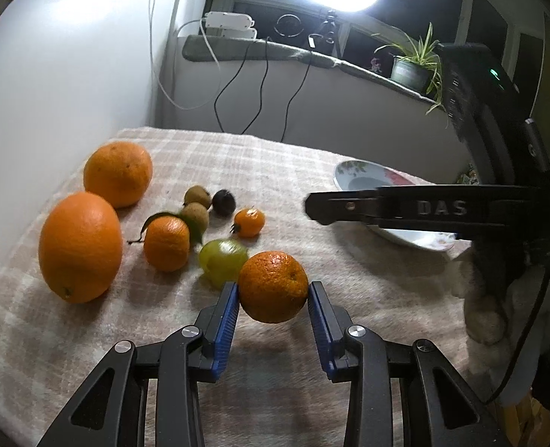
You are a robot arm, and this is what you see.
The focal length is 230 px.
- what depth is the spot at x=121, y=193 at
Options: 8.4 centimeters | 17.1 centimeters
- 17.1 centimeters
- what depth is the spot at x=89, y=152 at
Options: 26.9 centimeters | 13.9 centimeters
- 26.9 centimeters
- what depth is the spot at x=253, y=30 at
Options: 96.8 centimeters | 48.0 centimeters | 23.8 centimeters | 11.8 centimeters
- 48.0 centimeters
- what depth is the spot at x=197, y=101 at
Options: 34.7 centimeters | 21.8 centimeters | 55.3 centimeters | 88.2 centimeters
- 55.3 centimeters
